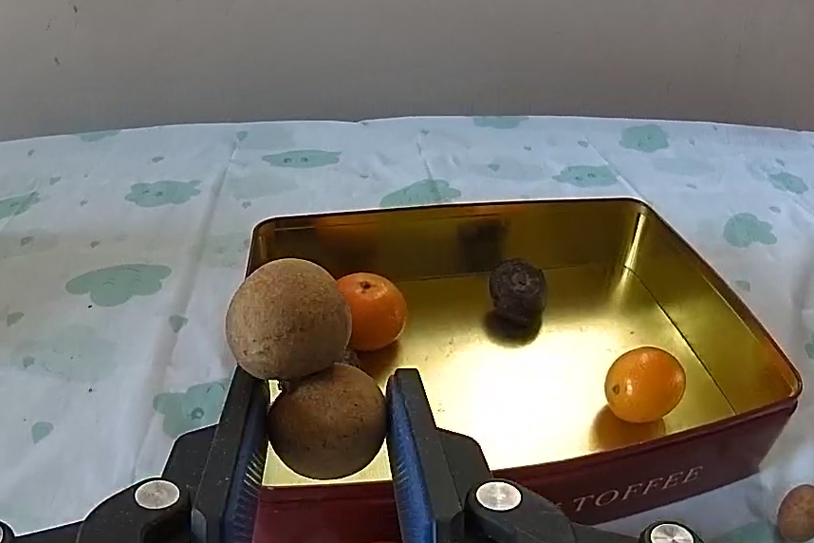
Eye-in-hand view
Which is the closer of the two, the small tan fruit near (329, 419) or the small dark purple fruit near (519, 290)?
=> the small tan fruit
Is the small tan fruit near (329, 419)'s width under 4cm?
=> yes
